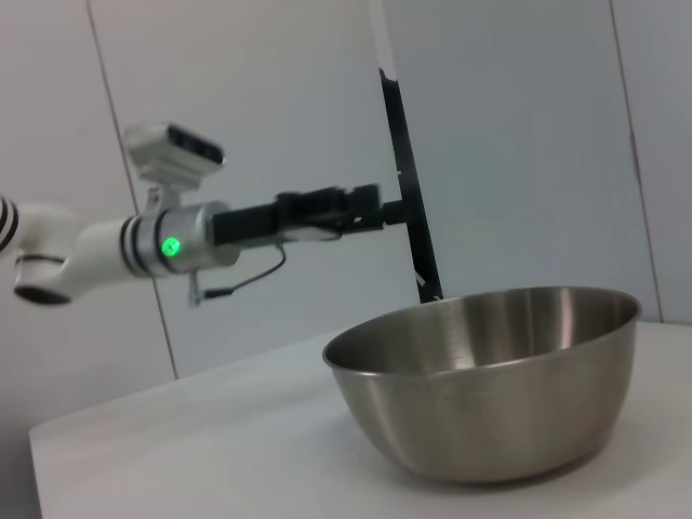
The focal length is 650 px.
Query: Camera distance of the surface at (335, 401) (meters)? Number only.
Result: 0.651
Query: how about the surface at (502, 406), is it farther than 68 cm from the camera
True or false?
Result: False
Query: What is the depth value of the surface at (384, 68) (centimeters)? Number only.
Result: 106.2
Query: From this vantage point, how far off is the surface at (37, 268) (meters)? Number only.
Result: 0.601
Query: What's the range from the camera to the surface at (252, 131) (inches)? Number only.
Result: 38.5
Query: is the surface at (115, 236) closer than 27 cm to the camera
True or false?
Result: False
